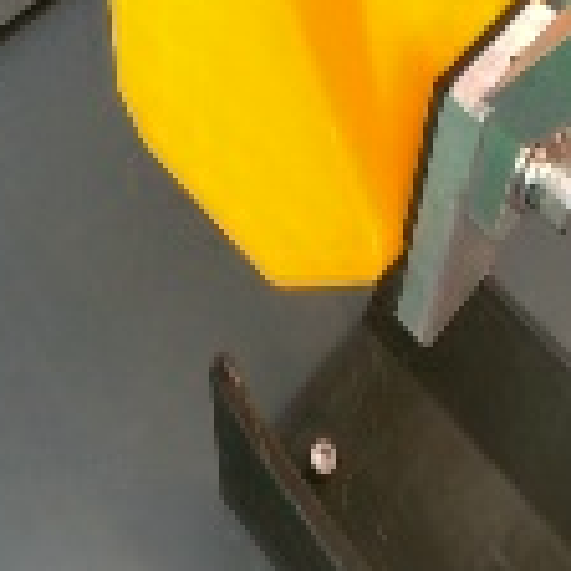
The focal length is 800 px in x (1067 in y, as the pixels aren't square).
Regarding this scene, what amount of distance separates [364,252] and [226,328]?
197 mm

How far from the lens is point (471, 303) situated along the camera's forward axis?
295 mm

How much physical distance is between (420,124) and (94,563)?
0.20 metres

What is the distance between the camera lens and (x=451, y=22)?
136 mm

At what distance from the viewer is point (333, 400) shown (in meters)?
0.30

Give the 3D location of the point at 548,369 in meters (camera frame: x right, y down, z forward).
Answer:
(0.091, 0.022, 0.282)

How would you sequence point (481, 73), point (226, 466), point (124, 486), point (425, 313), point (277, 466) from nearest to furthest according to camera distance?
point (481, 73), point (425, 313), point (277, 466), point (226, 466), point (124, 486)

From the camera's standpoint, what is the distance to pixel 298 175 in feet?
0.43

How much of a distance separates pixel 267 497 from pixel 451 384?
0.09m

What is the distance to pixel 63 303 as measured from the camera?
1.073 feet

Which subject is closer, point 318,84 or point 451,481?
point 318,84

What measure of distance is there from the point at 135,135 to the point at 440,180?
10.59 inches

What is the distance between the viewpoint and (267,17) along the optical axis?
122 mm

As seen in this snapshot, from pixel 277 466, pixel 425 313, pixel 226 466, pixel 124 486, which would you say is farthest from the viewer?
pixel 124 486

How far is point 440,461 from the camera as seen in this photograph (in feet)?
0.97

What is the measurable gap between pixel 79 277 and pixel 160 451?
7.1 centimetres

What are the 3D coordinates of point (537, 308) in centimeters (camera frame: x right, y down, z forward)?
(10.2, 0.7, 33.2)

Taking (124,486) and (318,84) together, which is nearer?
(318,84)

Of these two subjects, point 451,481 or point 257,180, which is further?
point 451,481

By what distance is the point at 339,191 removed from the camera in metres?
0.13

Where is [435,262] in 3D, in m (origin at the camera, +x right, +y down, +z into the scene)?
(0.023, -0.003, 0.125)

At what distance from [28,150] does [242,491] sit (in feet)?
0.55

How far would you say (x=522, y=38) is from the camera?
0.370ft
